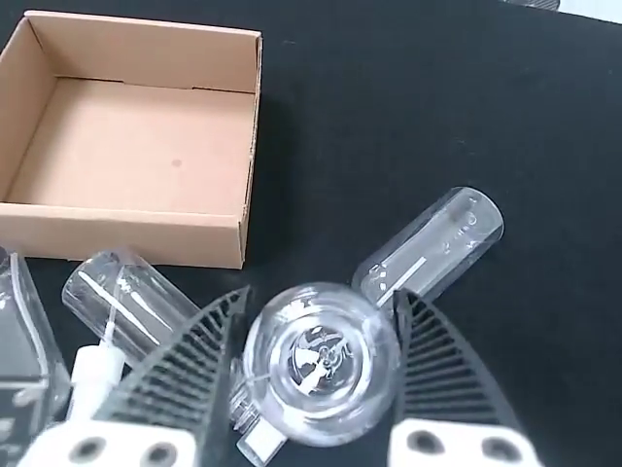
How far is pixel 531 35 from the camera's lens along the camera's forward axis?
38.3 centimetres

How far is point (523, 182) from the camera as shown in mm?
306

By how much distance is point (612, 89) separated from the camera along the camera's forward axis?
1.166ft

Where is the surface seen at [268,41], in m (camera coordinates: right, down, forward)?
(-0.030, -0.152, 0.361)

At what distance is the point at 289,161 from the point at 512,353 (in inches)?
7.17

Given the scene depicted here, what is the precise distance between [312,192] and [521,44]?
0.236 m

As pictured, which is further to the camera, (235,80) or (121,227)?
(235,80)

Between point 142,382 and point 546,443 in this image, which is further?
point 546,443

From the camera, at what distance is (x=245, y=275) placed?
0.866 ft

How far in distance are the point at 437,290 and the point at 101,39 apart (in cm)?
27.7

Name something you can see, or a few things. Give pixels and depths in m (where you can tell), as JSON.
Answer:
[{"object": "black worktop", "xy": [437, 96], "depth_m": 0.342}, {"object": "clear bottle", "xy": [322, 360]}]

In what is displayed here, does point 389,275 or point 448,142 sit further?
point 448,142

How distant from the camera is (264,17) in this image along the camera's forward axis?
0.375 m

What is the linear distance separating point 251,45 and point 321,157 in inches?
3.58

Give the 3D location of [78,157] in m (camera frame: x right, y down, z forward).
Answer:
(-0.153, -0.048, 0.297)

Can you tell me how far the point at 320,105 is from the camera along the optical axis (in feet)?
1.086

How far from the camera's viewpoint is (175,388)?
0.295 feet

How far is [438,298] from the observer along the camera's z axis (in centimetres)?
26.4
